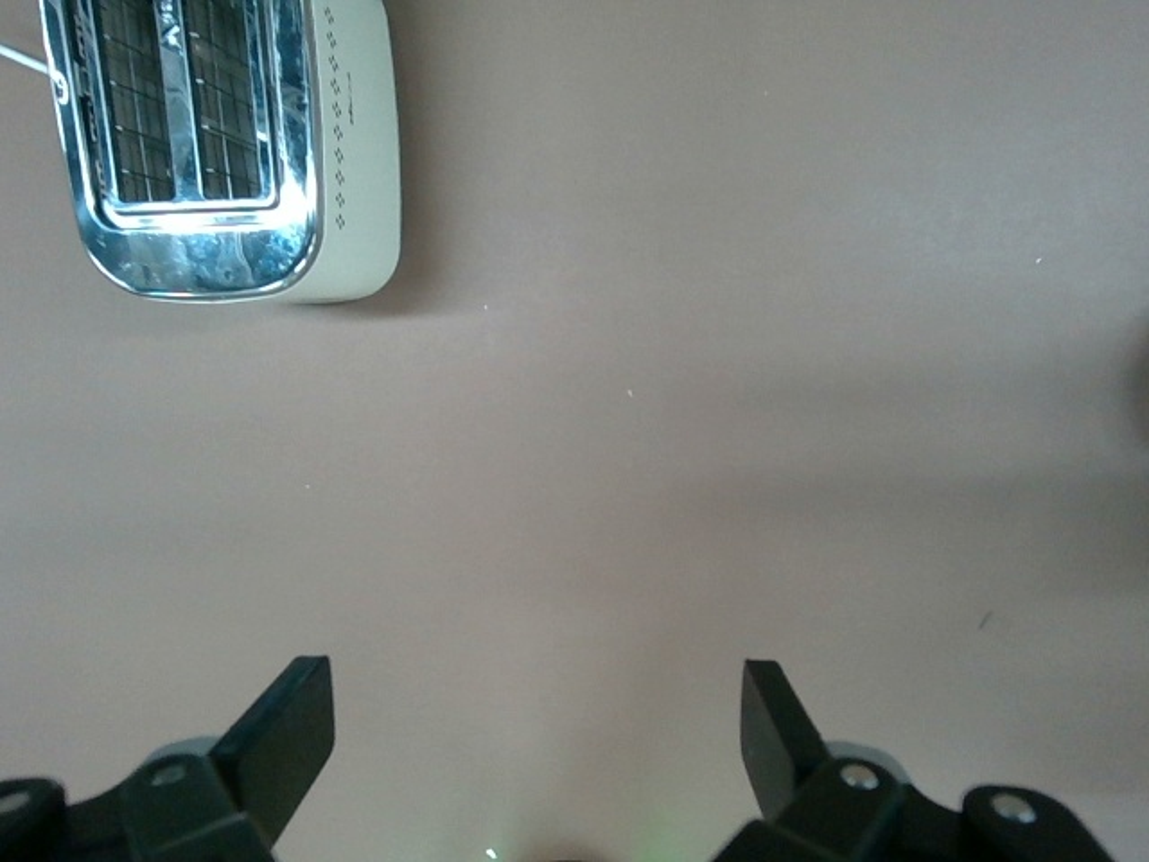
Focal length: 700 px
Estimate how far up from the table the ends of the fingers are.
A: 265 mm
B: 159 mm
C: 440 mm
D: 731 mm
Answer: C
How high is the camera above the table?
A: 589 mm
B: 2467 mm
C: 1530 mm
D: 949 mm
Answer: A
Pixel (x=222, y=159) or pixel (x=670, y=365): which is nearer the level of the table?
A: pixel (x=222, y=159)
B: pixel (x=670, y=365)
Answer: B
